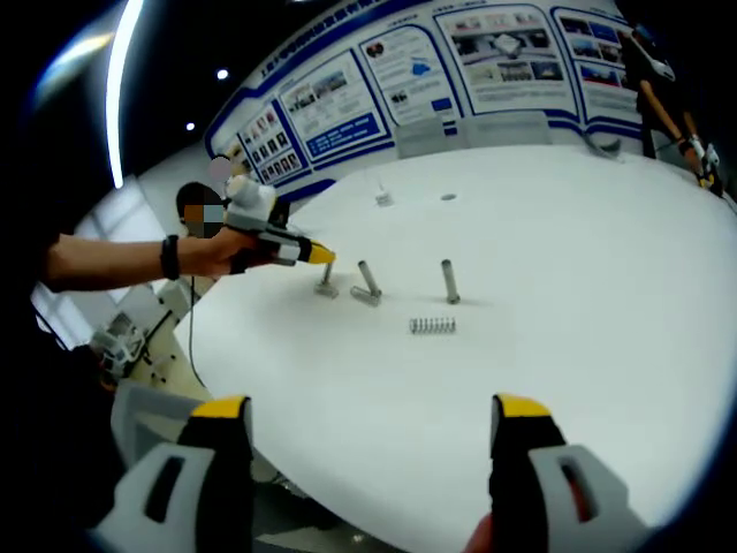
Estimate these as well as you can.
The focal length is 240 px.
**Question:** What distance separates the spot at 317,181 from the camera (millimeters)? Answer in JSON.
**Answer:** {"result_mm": 2887}

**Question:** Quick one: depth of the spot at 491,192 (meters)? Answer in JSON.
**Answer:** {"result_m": 0.475}

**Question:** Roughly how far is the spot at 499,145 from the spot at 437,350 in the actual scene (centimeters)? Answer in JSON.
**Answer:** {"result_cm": 100.6}

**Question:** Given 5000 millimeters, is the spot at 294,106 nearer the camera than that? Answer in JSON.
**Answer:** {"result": true}

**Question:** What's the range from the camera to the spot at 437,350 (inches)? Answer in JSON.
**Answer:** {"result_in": 9.5}

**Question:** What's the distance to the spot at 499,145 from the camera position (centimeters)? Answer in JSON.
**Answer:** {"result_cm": 81.5}

